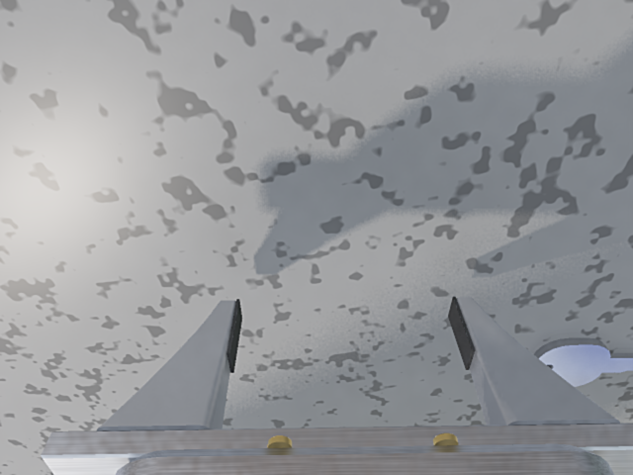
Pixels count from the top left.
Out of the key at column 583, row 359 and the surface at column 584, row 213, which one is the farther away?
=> The key at column 583, row 359
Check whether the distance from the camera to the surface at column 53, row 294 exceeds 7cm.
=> Yep
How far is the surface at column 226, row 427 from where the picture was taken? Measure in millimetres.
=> 202mm
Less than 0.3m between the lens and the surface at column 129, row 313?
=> Yep
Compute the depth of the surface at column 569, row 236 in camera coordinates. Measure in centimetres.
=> 13.2cm
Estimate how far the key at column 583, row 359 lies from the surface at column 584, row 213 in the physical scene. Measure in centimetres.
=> 6.7cm
